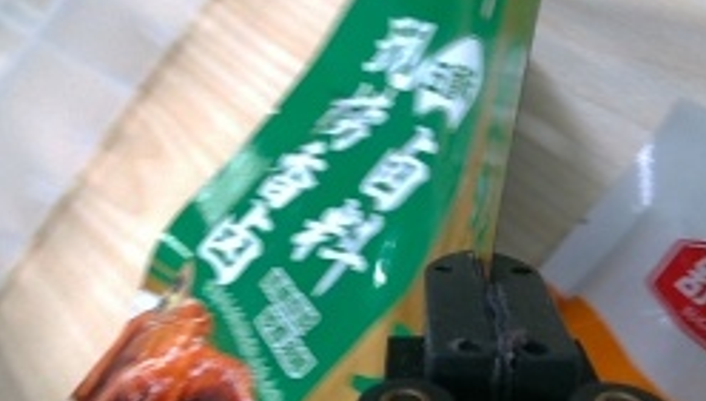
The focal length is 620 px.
Tell me the distance from the viewpoint to the green packet at pixel (340, 214). (in millimetres)
180
What's farther from the viewpoint: the surface at (21, 27) or the surface at (269, 95)?
surface at (21, 27)
Find the real distance, not the image one, between the green packet at pixel (340, 214) and the surface at (269, 95). (in millimetres)
70
Give me the range from the camera to the surface at (627, 368). (in millimetres)
129
Tell me the distance from the viewpoint to the surface at (493, 300). (in millimetres)
91
Please identify which of the surface at (166, 120) and the surface at (653, 55) is nearest the camera.
surface at (653, 55)
